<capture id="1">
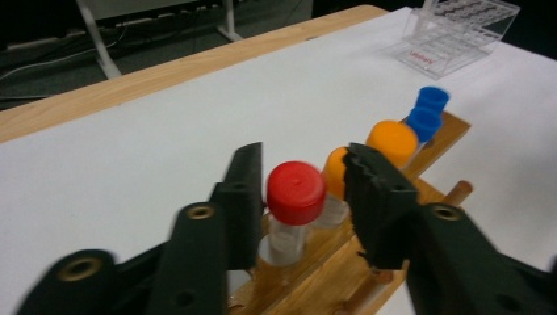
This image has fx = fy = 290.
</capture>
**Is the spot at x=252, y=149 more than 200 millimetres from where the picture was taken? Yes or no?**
No.

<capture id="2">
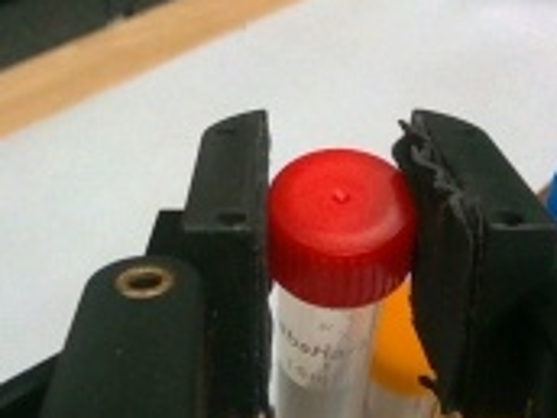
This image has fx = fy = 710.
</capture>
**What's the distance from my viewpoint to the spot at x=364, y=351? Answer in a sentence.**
In camera coordinates, the spot at x=364, y=351 has a depth of 101 millimetres.

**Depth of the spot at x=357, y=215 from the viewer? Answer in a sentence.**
The camera sees the spot at x=357, y=215 at a depth of 88 millimetres.

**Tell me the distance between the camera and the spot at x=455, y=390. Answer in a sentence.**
From the lens, the spot at x=455, y=390 is about 83 millimetres away.

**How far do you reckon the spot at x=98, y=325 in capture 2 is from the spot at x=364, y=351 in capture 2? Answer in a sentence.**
From the spot at x=98, y=325 in capture 2 to the spot at x=364, y=351 in capture 2 it is 46 millimetres.

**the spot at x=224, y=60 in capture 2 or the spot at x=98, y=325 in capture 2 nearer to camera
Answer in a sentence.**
When the spot at x=224, y=60 in capture 2 and the spot at x=98, y=325 in capture 2 are compared by distance to the camera, the closer is the spot at x=98, y=325 in capture 2.

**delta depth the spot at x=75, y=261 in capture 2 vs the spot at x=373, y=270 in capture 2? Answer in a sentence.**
From the camera, the spot at x=75, y=261 in capture 2 is more distant than the spot at x=373, y=270 in capture 2 by 236 millimetres.

